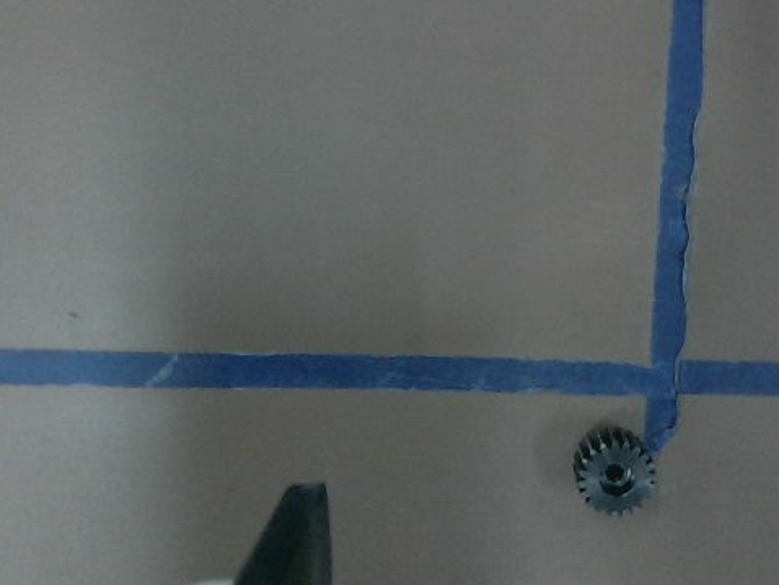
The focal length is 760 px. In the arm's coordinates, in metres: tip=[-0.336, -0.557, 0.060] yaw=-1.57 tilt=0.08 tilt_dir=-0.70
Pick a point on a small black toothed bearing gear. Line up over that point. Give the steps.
Small black toothed bearing gear: at (615, 475)
Where the gripper would land: (531, 418)
Offset right in the image ≈ 0.022 m
Offset up in the image ≈ -0.016 m
Image right, in the arm's axes = (cos(yaw), sin(yaw)) = (cos(-1.57), sin(-1.57)) = (0.001, -1.000)
Image up, in the arm's axes = (-sin(yaw), cos(yaw)) = (1.000, 0.001)
Move = offset right * image right + offset up * image up = 0.022 * (0.001, -1.000) + (-0.016) * (1.000, 0.001) = (-0.016, -0.022) m
Target = tip + move = (-0.336, -0.557) + (-0.016, -0.022) = (-0.352, -0.579) m
Distance to move = sqrt((-0.016)^2 + (-0.022)^2) = 0.027 m
Lined up before the move (within 0.02 m)? 0.027 >= 0.02, so no
